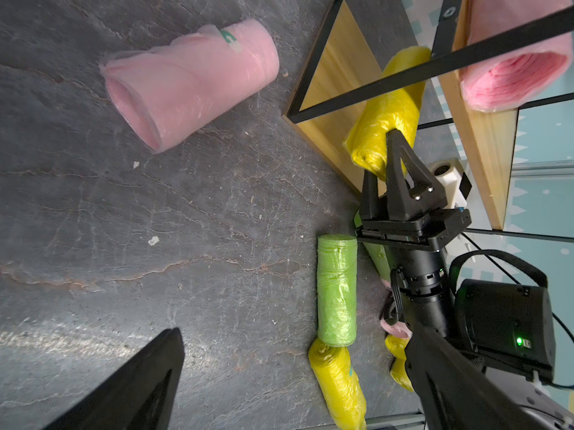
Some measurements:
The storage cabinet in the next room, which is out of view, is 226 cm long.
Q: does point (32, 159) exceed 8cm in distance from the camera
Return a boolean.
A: true
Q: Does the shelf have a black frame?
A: Yes, it does.
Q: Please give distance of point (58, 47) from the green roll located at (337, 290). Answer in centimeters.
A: 33
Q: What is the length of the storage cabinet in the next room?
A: 226 cm
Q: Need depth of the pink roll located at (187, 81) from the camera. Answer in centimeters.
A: 17
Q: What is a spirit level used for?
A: A spirit level is used to check whether a surface is horizontal or vertical.
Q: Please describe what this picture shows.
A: A black robotic gripper is at a yellow roll on a wooden shelf with a black frame, while pink, green and yellow rolls lie around it on a dark grey surface.
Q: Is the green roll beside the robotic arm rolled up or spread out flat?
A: The green roll is rolled up.
